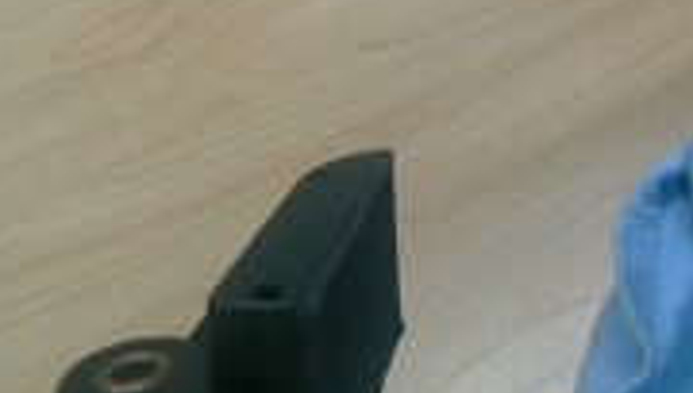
How much distance separates the camera from the spot at pixel (x=610, y=17)? Answer in millimetres.
About 244mm.
Distance of the spot at pixel (x=510, y=152) from the lens? Answer in millimetres.
About 224mm.
How far back is the spot at pixel (x=113, y=63) relative to the spot at pixel (x=433, y=364), as seen by the camera? Answer in millimetres.
About 60mm.
Depth estimate for the spot at pixel (x=13, y=379), please. Answer in millimetres.
About 212mm.
What's the depth of the spot at pixel (x=152, y=194) in this frame? Answer in millimetres.
About 233mm.
